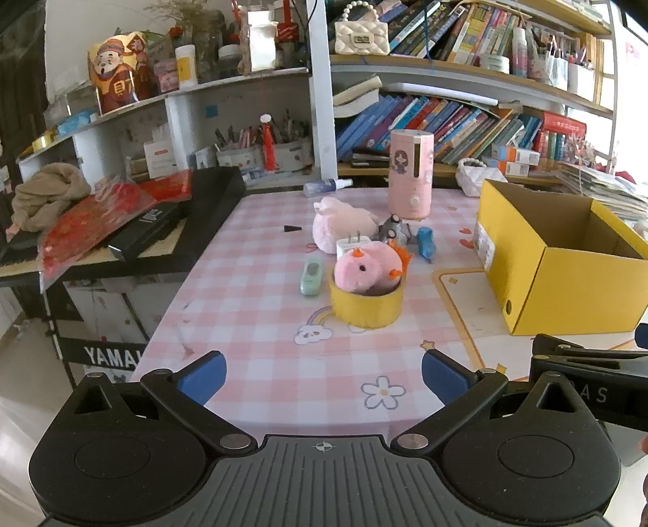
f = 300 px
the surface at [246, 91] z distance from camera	828 mm
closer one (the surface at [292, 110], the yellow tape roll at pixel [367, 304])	the yellow tape roll at pixel [367, 304]
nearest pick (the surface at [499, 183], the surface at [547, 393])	the surface at [547, 393]
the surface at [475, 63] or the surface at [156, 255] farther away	the surface at [475, 63]
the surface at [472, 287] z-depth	381 mm
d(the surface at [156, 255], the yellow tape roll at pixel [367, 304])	401 mm
